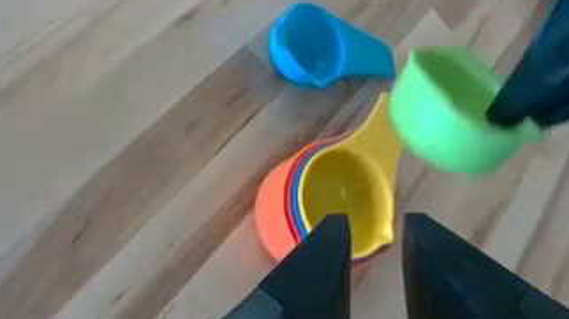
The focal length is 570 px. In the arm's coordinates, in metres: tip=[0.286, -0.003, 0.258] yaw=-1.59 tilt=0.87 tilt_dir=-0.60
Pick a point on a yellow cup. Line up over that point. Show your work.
Yellow cup: at (347, 184)
Where the gripper would land: (89, 314)
Gap right in the image ~ 0.146 m
Gap up in the image ~ 0.088 m
Image right, in the arm's axes = (cos(yaw), sin(yaw)) = (cos(-1.59), sin(-1.59)) = (-0.019, -1.000)
Image up, in the arm's axes = (-sin(yaw), cos(yaw)) = (1.000, -0.019)
Move = gap right * image right + gap up * image up = 0.146 * (-0.019, -1.000) + 0.088 * (1.000, -0.019) = (0.085, -0.148) m
Goal = tip + move = (0.286, -0.003) + (0.085, -0.148) = (0.371, -0.151) m
Distance to move = sqrt(0.085**2 + (-0.148)**2) = 0.171 m
Lined up to begin with (within 0.02 m)? 0.171 >= 0.02, so no
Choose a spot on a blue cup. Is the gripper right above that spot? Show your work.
Blue cup: at (319, 48)
Where the gripper would land: (89, 314)
Gap right in the image ~ 0.134 m
Gap up in the image ~ 0.198 m
Image right, in the arm's axes = (cos(yaw), sin(yaw)) = (cos(-1.59), sin(-1.59)) = (-0.019, -1.000)
Image up, in the arm's axes = (-sin(yaw), cos(yaw)) = (1.000, -0.019)
Move = gap right * image right + gap up * image up = 0.134 * (-0.019, -1.000) + 0.198 * (1.000, -0.019) = (0.195, -0.138) m
Goal = tip + move = (0.286, -0.003) + (0.195, -0.138) = (0.481, -0.141) m
Distance to move = sqrt(0.195**2 + (-0.138)**2) = 0.239 m
Lined up (within 0.02 m)? 0.239 >= 0.02, so no
